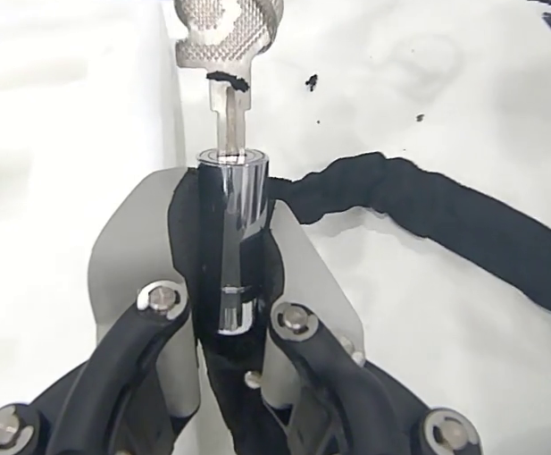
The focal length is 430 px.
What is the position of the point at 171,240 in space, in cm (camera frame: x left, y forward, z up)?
(2.2, 8.9, -0.3)

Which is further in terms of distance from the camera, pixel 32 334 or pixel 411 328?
pixel 411 328

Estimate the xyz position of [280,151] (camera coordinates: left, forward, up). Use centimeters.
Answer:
(-0.3, 26.2, 4.6)

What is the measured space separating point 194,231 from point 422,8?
0.314 m

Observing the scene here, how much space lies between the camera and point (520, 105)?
0.282 m

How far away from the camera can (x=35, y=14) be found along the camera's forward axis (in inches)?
10.72

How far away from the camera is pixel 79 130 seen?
0.742ft

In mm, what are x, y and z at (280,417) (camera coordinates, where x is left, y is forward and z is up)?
(-1, 90, -39)

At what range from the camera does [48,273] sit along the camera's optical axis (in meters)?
0.183

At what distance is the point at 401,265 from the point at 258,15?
164 mm

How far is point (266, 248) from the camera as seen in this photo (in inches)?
4.23

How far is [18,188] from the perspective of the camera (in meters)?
0.209

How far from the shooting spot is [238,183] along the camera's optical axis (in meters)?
0.100

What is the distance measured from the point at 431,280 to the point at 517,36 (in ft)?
0.699

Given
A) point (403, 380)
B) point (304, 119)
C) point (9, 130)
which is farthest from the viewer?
point (304, 119)

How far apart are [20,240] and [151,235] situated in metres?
0.143

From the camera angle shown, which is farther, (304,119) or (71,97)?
(304,119)

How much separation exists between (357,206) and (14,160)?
0.188 meters

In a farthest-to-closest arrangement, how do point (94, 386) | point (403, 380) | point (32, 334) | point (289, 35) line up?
point (289, 35) → point (403, 380) → point (32, 334) → point (94, 386)

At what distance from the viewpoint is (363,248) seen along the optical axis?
0.229m

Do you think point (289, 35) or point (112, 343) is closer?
point (112, 343)

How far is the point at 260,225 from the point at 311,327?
0.105 ft

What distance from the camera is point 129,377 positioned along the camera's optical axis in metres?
0.070
